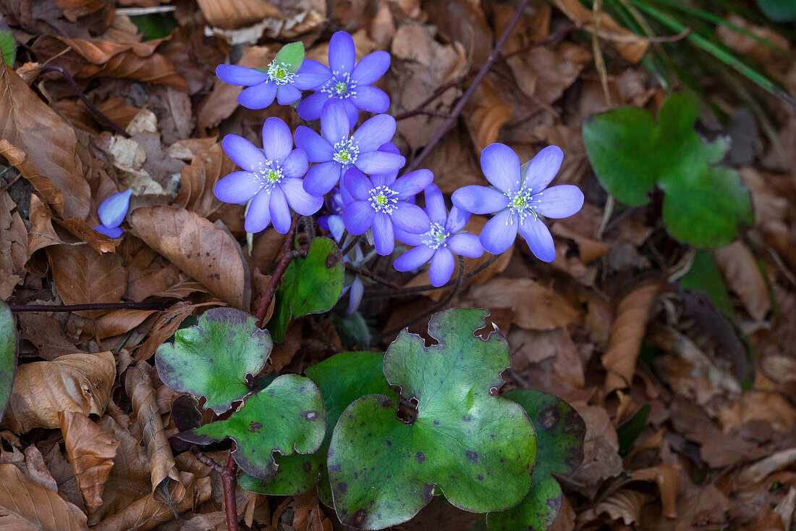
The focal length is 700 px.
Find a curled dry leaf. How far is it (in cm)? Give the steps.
Location: (150, 424)
Opposite edges: (134, 366), (166, 478)
Size in the image = √((166 − 134)² + (478 − 366)²) = 116 px
Real size ≈ 2.8 cm
Distance from the camera = focal length × real size / size in the image = 700 × 2.8 / 116 = 16.9 cm
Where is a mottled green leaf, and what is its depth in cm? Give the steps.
Location: (437, 433)
Opposite edges: (348, 524), (507, 345)
Size in the image = √((507 − 348)² + (524 − 345)²) = 239 px
Real size ≈ 5.5 cm
Distance from the camera = focal length × real size / size in the image = 700 × 5.5 / 239 = 16.1 cm
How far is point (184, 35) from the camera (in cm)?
23.2
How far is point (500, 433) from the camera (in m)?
0.16
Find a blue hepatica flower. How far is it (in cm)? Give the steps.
Location: (519, 199)
Opposite edges: (459, 188), (575, 212)
Size in the image = √((575 − 459)² + (212 − 188)²) = 118 px
Real size ≈ 2.8 cm
Distance from the camera = focal length × real size / size in the image = 700 × 2.8 / 118 = 16.6 cm
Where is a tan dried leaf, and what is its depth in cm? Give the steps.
Location: (195, 248)
Opposite edges: (136, 208), (249, 292)
Size in the image = √((249 − 136)² + (292 − 208)²) = 141 px
Real size ≈ 3.7 cm
Distance from the camera = focal length × real size / size in the image = 700 × 3.7 / 141 = 18.4 cm
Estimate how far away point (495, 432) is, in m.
0.16
